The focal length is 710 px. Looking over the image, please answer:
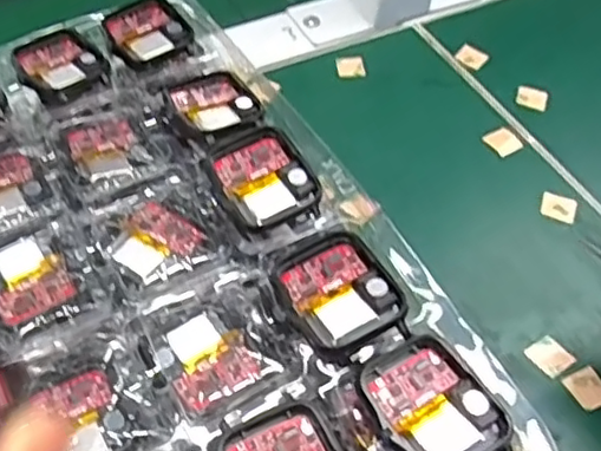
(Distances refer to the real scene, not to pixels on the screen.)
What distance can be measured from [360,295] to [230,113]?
10.5cm

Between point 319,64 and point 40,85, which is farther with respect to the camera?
point 319,64

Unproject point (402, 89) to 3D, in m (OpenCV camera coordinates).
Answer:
(0.056, -0.077, 0.416)

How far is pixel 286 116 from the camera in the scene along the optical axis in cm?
40.2

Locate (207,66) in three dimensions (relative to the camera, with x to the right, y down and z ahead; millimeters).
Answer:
(-45, -76, 334)

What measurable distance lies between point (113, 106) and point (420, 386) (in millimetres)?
184

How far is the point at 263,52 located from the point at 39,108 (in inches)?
6.18

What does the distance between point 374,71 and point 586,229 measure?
14.1cm

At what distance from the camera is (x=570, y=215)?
14.55 inches

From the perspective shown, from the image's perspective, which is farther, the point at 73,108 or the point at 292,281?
the point at 73,108

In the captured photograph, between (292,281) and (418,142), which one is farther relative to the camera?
(418,142)

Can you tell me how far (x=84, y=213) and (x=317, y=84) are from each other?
0.608 feet

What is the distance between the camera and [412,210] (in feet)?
1.202

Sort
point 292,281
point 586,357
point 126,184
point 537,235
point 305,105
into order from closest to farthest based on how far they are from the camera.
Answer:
point 292,281
point 126,184
point 586,357
point 537,235
point 305,105

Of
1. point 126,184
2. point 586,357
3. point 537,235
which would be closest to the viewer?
point 126,184

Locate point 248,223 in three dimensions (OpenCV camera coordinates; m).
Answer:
(-0.021, -0.001, 0.279)

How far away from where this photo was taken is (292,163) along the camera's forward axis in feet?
0.955

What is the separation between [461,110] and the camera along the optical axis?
40.9 cm

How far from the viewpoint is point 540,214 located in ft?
1.216

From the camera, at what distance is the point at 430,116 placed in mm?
405

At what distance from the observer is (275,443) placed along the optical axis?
224 mm

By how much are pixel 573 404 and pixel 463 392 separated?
0.304 ft

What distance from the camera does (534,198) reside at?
0.378 meters
